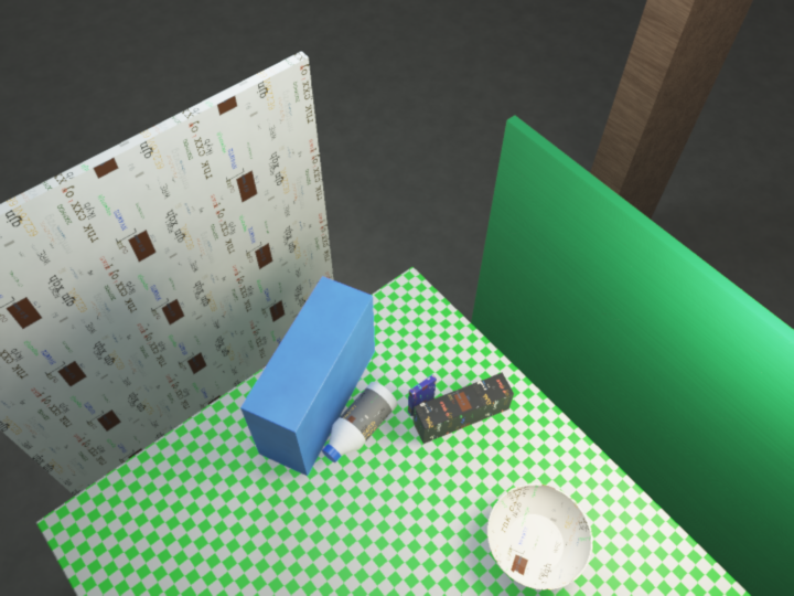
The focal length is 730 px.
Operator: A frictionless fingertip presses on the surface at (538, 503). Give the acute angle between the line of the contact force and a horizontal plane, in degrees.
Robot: approximately 47°
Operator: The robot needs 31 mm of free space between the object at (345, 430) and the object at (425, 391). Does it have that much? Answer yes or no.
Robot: no
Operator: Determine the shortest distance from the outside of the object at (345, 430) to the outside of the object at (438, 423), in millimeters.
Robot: approximately 32 mm
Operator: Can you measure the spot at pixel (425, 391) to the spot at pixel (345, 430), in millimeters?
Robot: approximately 143 mm
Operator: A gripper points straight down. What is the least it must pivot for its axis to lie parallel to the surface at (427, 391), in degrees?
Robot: approximately 1°
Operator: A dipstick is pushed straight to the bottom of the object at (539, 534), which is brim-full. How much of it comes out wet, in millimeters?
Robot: approximately 43 mm
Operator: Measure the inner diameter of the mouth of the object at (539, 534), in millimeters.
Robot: approximately 152 mm
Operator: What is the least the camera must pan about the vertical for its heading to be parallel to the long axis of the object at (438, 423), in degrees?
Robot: approximately 66°
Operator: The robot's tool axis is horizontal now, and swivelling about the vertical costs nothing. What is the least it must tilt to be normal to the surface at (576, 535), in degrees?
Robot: approximately 43°
